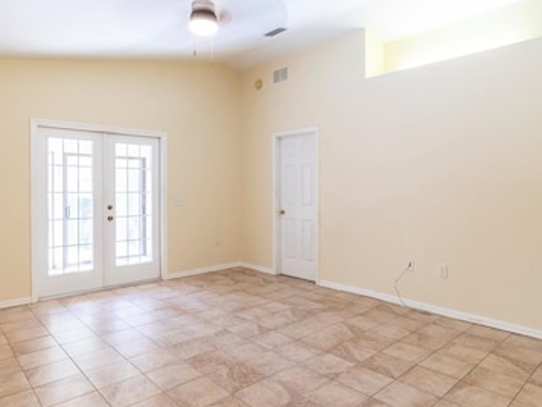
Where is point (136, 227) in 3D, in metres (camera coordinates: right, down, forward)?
(-1.87, 0.32, 5.23)

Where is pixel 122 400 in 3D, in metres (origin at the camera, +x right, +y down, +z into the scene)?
(-0.93, 1.23, 2.42)

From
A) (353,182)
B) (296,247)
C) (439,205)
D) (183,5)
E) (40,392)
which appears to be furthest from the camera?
(296,247)

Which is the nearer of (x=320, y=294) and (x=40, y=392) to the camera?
(x=40, y=392)

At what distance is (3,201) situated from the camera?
4.14 metres

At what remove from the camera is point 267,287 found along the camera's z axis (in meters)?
5.02

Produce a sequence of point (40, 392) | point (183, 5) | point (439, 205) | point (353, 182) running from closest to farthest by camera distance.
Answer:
point (40, 392), point (183, 5), point (439, 205), point (353, 182)

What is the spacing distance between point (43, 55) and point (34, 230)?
1.97 meters

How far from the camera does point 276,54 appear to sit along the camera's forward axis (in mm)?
5251

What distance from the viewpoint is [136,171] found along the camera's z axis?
205 inches

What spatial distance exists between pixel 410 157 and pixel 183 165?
3.19m

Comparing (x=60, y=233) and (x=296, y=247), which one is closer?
(x=60, y=233)

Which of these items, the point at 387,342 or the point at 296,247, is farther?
the point at 296,247

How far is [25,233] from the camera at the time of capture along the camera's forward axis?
14.1ft

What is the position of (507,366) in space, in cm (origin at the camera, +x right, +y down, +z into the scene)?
(175, 119, 283)

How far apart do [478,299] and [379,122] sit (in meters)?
2.13

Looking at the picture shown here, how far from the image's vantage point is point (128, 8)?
10.2ft

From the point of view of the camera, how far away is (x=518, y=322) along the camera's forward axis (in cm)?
346

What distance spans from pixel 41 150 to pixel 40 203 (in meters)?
0.62

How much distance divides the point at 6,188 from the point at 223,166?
9.45 feet

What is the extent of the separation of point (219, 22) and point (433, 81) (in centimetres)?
230

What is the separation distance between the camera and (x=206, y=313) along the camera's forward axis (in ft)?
13.2

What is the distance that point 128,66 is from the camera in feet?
16.1
